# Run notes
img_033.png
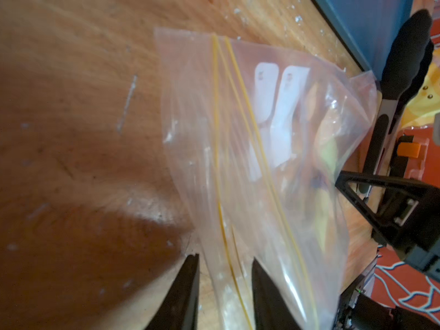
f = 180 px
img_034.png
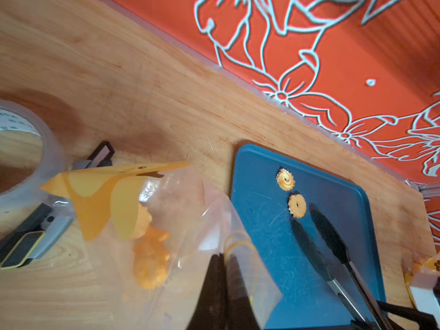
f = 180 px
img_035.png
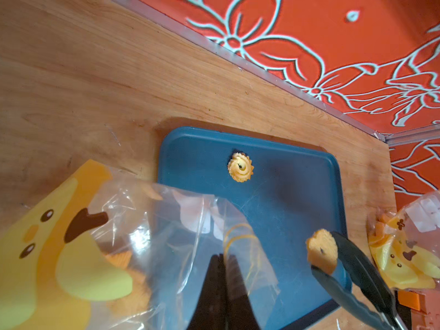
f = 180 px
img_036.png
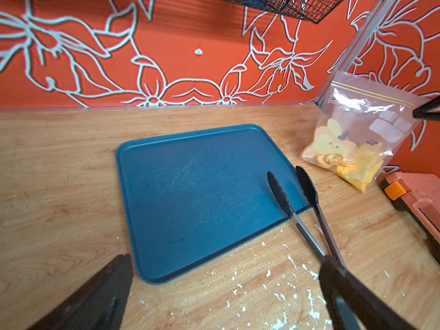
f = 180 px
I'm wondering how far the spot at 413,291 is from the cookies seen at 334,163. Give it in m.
0.275
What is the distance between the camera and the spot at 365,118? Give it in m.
0.405
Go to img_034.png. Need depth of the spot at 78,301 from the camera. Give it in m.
0.194
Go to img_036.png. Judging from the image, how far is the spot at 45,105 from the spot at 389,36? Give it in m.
0.993
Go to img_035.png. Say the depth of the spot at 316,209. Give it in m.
0.349
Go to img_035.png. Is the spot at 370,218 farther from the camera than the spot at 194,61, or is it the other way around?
spot at 370,218
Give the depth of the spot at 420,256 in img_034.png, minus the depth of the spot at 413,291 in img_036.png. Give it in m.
0.158
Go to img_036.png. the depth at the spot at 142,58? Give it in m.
0.438
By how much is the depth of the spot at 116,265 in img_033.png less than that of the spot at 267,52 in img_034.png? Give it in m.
0.264
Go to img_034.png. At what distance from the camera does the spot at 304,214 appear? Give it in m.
0.352
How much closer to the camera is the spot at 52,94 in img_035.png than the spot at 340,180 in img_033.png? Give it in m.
0.050
